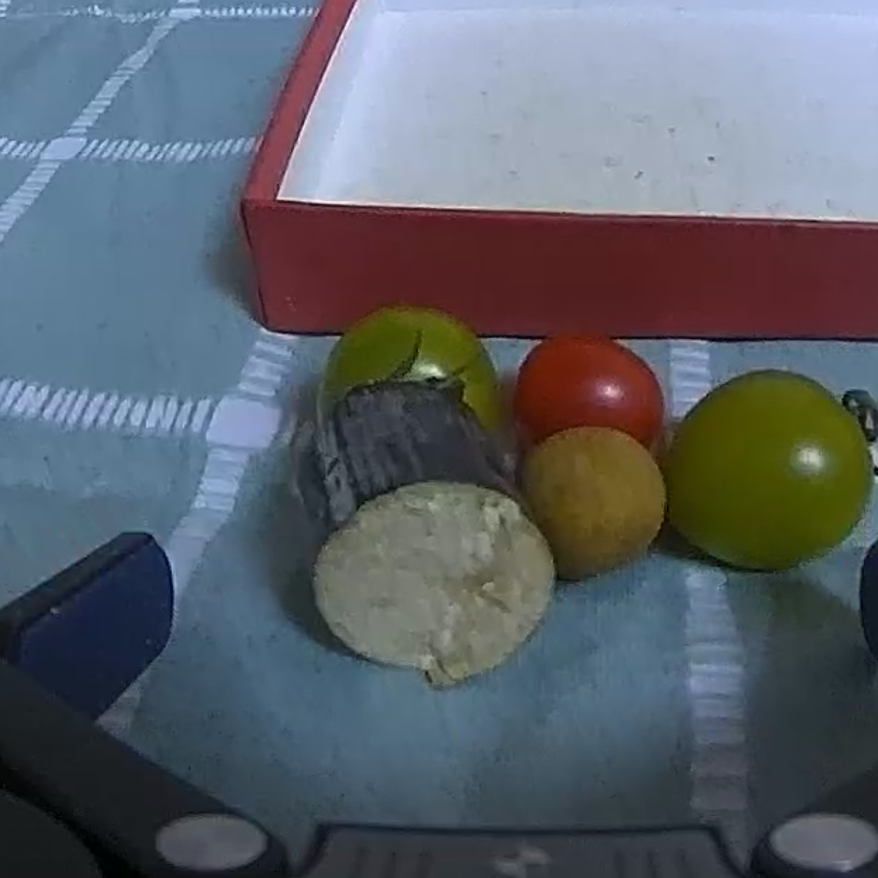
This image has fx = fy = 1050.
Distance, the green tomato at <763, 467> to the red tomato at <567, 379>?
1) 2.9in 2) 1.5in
2

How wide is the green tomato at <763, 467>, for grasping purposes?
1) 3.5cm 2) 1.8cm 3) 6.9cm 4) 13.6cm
1

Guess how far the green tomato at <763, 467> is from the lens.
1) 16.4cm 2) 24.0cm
1

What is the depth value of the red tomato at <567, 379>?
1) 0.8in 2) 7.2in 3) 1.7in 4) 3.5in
2

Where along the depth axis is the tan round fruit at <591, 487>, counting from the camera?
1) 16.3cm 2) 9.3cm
1

